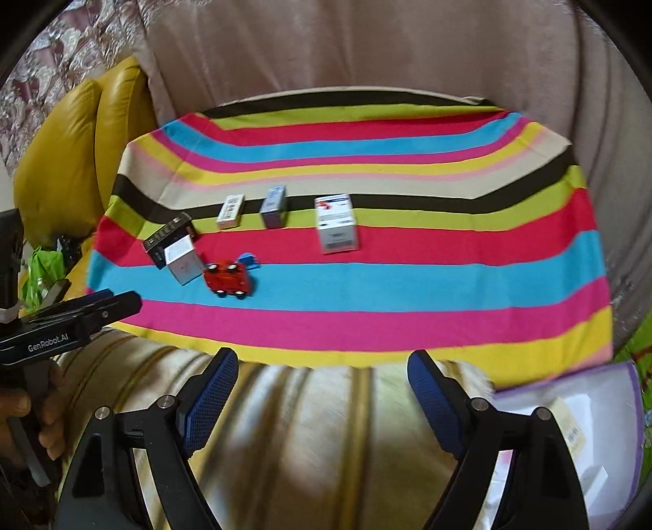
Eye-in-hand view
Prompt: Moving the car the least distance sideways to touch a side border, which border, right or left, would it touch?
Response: left

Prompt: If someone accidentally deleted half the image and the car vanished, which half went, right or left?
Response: left

